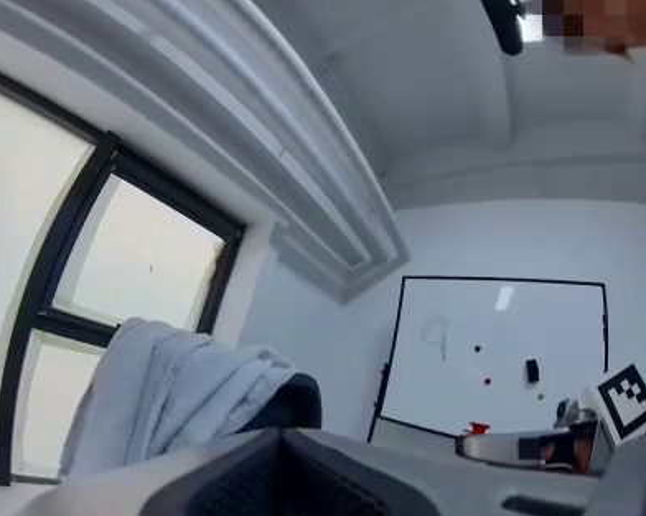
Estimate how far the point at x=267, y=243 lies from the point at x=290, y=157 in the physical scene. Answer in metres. around 0.49 m
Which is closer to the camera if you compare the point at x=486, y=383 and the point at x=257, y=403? the point at x=257, y=403
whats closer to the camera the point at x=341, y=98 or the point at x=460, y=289 the point at x=460, y=289
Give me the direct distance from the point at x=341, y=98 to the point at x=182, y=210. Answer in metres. around 1.73 m
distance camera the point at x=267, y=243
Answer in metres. around 1.40 m
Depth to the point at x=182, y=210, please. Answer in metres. around 1.27 m
